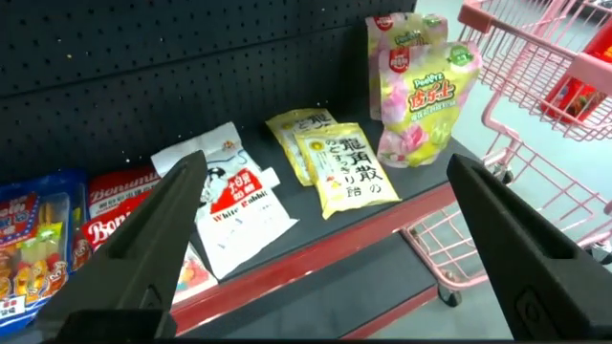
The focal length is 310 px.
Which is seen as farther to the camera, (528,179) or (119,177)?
(528,179)

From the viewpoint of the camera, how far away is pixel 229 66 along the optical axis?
0.535m

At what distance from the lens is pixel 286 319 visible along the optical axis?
76.3 centimetres

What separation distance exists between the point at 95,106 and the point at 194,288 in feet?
1.046

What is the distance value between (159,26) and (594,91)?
64.7cm

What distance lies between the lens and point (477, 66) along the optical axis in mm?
495

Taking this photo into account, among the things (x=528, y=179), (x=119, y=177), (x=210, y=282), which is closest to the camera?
(x=210, y=282)

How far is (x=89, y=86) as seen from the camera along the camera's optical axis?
0.457 m

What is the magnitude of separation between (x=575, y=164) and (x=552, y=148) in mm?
121

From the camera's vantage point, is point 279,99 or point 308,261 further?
point 279,99

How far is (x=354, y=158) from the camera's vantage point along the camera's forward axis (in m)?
0.549

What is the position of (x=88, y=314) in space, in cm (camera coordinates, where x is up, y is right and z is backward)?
(-2.8, -4.4, -6.3)

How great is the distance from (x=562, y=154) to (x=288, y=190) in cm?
162.7

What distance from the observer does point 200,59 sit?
0.505 m

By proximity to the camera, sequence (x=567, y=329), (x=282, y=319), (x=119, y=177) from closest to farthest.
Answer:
(x=567, y=329), (x=119, y=177), (x=282, y=319)

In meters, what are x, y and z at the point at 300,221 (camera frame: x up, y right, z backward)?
(-0.067, -0.006, -0.487)

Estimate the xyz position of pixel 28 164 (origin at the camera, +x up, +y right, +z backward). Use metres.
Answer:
(0.021, -0.432, -0.488)

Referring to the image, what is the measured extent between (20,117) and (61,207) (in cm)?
13.9

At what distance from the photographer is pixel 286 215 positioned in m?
0.479

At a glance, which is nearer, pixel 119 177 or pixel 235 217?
pixel 235 217

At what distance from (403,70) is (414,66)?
0.020 metres

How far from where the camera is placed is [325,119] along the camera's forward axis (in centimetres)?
63.2

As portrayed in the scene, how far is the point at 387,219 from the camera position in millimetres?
517
